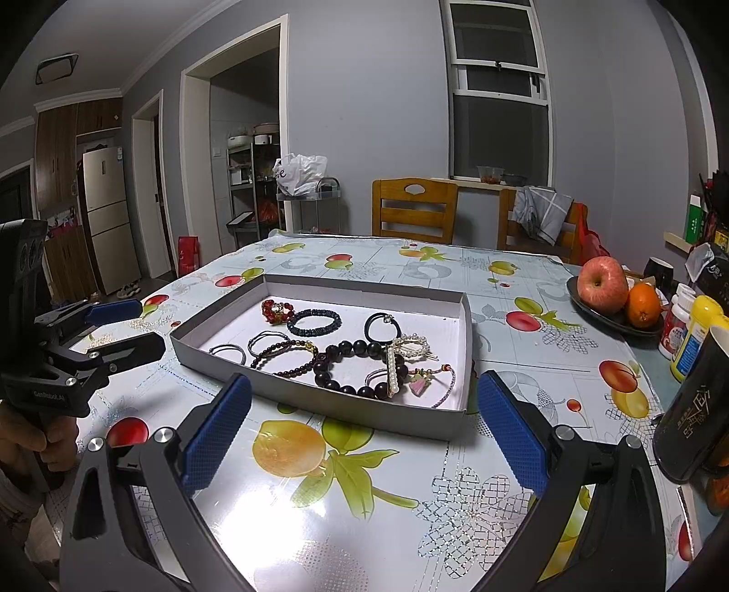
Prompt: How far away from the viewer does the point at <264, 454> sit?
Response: Relative to the camera, the point at <264, 454> sits at a depth of 17.7 centimeters.

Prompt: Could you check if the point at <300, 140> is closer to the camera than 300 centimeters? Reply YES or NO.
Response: YES

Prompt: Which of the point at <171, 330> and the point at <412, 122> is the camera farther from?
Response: Seen from the camera, of the point at <171, 330> and the point at <412, 122> the further one is the point at <412, 122>.

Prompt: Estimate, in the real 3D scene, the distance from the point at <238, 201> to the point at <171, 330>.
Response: The real-world distance between the point at <238, 201> and the point at <171, 330> is approximately 264.9 centimeters.

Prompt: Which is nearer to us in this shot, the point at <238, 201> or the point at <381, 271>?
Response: Of the point at <381, 271> and the point at <238, 201>, the one nearer the lens is the point at <381, 271>.

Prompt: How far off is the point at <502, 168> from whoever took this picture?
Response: The distance between the lens and the point at <502, 168> is 118.3 centimeters.

